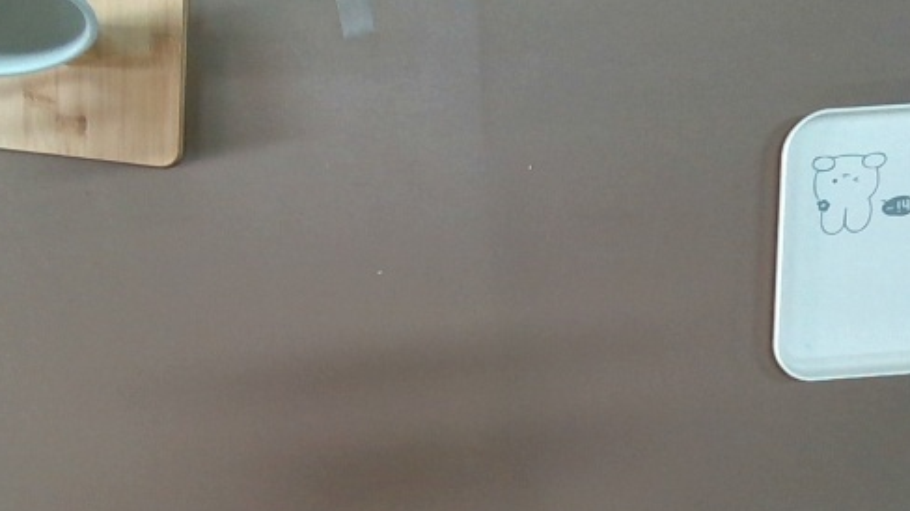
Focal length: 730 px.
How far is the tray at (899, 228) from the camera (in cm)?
59.8
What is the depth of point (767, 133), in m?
0.567
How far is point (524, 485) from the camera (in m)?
0.633
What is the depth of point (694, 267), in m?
0.591
